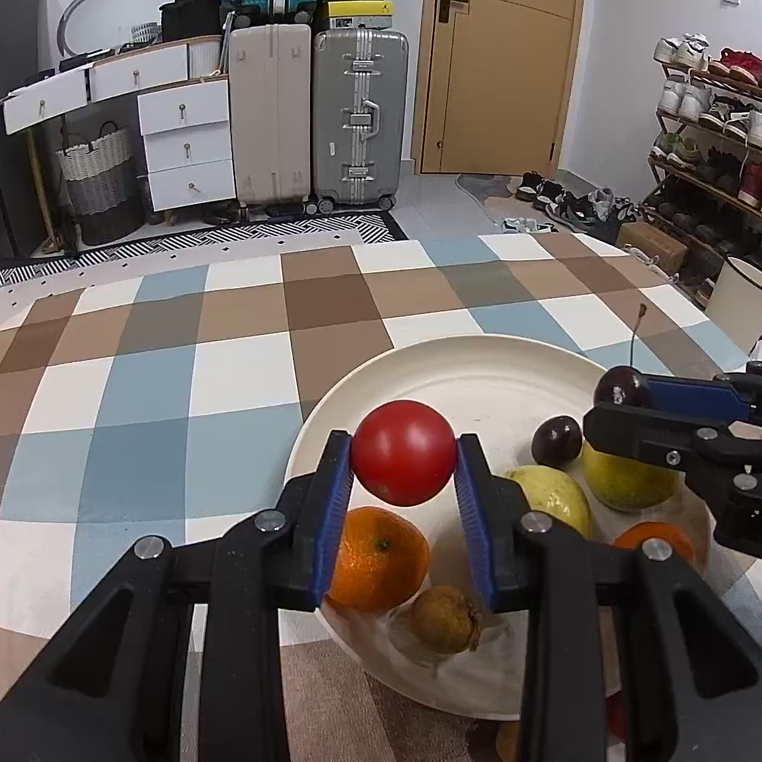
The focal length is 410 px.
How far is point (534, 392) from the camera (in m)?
0.263
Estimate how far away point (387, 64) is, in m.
1.319
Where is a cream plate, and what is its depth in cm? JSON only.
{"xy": [466, 374], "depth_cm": 26.9}
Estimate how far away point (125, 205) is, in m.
1.457
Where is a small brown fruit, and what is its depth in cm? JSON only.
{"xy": [443, 618], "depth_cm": 13.2}
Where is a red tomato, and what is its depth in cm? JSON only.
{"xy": [404, 451], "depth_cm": 11.0}
